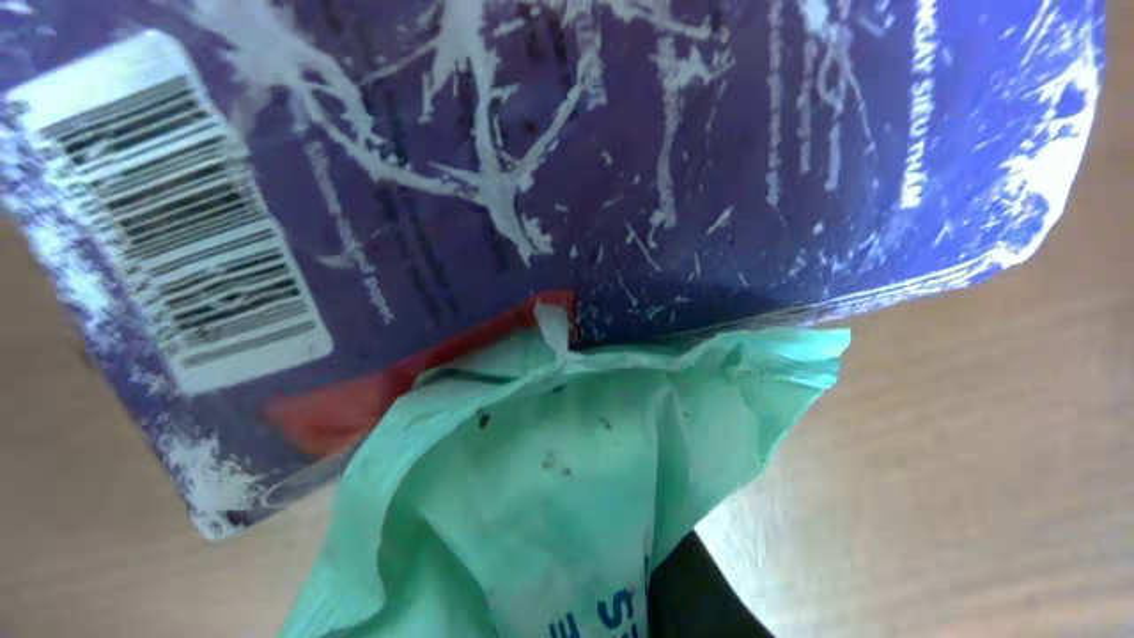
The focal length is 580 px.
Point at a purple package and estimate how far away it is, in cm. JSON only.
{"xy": [585, 160], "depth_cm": 7.2}
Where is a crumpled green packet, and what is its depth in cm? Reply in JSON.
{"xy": [551, 479], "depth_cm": 7.0}
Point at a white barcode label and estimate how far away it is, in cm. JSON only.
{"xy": [178, 211], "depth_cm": 7.0}
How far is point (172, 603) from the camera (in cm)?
12.9
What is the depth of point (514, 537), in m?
0.068
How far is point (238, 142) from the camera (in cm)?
6.7
